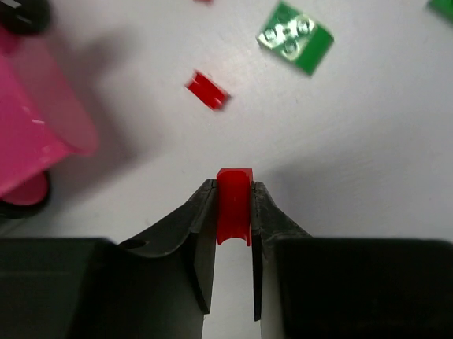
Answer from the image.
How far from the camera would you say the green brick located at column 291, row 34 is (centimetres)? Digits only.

21.5

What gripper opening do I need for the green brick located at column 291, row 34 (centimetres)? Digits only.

3.2

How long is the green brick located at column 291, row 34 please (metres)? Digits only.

0.047

